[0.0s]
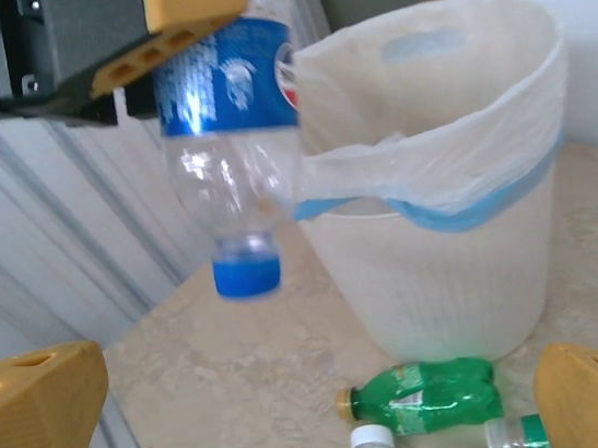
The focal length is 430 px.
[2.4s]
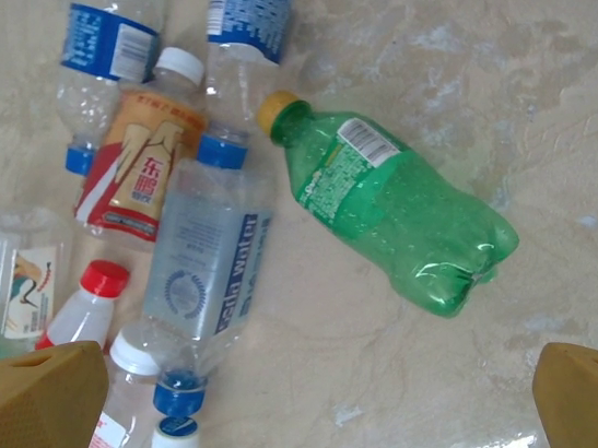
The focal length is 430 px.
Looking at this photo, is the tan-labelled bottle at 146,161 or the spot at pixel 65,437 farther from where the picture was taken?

tan-labelled bottle at 146,161

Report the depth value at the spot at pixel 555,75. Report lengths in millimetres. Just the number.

222

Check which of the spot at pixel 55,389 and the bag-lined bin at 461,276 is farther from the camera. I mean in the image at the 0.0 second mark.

bag-lined bin at 461,276

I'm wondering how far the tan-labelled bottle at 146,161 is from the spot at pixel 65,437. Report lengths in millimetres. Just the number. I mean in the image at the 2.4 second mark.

204

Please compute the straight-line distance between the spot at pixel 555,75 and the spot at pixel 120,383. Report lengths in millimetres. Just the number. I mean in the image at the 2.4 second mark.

334

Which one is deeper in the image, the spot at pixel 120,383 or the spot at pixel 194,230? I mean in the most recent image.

spot at pixel 120,383

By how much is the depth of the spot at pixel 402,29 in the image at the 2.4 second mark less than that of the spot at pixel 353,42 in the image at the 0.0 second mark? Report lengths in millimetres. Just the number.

200

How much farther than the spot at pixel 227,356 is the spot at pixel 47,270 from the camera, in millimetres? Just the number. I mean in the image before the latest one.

92

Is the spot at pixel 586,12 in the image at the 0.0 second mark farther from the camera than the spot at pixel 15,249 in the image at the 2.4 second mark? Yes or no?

yes

